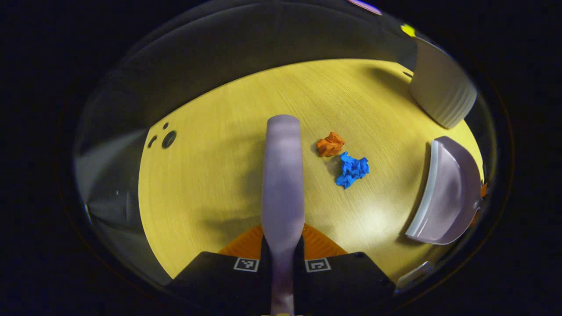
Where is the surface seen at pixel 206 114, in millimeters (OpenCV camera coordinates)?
(-160, -112, 256)

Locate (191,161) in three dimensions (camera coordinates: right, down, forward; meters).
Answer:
(-0.157, 0.001, 0.211)

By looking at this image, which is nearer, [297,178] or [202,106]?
[297,178]

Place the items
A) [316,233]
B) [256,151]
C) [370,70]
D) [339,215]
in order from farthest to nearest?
[370,70] → [256,151] → [339,215] → [316,233]

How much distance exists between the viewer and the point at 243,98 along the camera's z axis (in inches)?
10.19

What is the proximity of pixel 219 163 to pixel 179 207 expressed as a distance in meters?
0.115

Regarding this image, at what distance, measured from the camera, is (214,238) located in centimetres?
15.3

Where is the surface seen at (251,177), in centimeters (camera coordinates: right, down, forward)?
(-4.0, 2.5, 18.6)

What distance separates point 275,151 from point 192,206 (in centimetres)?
16.6

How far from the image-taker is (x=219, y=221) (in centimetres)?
16.3

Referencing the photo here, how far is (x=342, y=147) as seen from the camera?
0.608ft

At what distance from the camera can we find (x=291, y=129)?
137 millimetres

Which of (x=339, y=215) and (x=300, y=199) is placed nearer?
(x=300, y=199)

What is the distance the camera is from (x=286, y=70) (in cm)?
29.1

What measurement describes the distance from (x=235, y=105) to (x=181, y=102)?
177 mm

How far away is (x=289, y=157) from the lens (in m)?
0.123

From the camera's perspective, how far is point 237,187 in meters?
0.181

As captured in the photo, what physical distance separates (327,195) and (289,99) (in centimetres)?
19.9

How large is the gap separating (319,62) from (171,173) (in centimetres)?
47.9

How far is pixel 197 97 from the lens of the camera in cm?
29.5

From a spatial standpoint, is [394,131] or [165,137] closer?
[394,131]

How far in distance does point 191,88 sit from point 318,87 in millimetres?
295

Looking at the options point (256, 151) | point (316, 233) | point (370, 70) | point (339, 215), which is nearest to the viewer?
point (316, 233)
